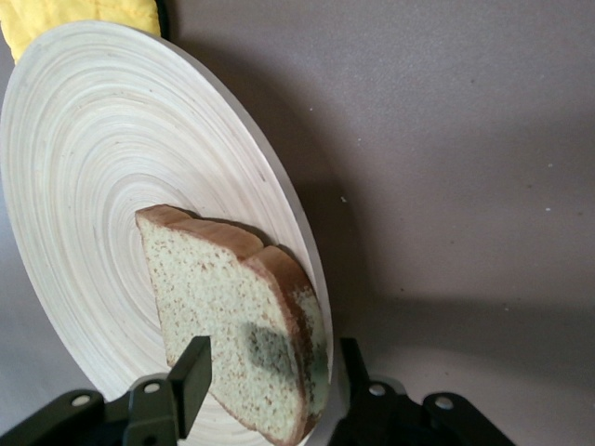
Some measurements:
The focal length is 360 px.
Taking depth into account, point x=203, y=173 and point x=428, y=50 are 5.2 inches apart.
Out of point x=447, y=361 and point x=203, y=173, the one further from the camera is point x=203, y=173.
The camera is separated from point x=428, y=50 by 5.6 inches.
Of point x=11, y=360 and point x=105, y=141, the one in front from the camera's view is point x=105, y=141.
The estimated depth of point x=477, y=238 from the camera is 6.0 inches.
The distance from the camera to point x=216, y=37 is 7.5 inches.
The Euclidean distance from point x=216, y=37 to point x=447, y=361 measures 8.1 inches.
